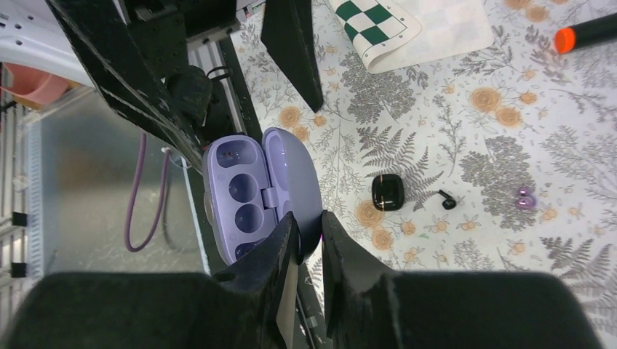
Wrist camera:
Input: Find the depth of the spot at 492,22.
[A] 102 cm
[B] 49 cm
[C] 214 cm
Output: B
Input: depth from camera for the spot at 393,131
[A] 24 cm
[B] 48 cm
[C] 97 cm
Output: B
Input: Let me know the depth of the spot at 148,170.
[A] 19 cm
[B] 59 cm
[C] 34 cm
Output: B
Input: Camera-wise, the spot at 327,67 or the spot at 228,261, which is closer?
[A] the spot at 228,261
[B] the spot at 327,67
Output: A
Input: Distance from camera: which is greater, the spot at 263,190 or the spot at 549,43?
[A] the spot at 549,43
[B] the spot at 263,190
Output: A
